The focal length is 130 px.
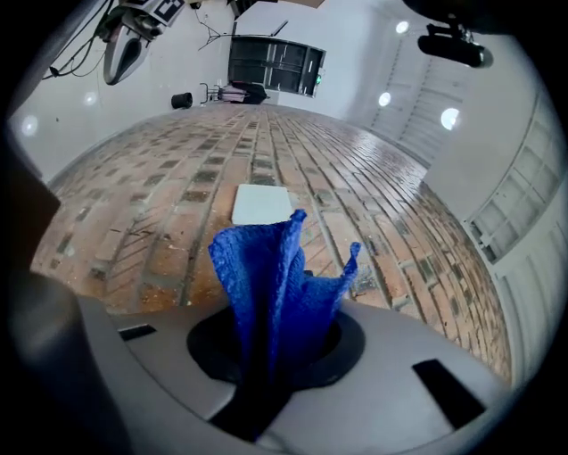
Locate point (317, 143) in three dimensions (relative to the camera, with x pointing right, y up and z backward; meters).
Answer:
(0.156, 0.387, -0.548)

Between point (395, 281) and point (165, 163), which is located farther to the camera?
point (165, 163)

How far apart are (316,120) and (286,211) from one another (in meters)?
1.649

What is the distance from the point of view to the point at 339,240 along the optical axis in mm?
196

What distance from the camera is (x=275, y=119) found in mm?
826

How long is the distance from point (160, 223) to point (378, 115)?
588.8 centimetres

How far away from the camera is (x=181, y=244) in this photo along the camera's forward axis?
0.146 metres

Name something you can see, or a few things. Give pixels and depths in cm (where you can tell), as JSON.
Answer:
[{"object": "white plate", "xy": [262, 205], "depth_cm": 20.4}, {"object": "cloth", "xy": [274, 271]}]

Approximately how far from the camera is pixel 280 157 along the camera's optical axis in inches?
14.10

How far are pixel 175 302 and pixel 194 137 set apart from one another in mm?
564

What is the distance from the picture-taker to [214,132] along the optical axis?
18.14 inches

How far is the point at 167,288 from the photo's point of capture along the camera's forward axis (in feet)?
0.360

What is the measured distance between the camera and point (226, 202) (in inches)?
8.07

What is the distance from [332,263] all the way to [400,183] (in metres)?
0.568

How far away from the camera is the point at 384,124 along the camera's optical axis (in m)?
3.089

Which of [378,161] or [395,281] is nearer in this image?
[395,281]

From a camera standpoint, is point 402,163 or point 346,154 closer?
point 346,154

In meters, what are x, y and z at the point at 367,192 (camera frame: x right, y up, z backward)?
(0.224, 0.093, -0.319)
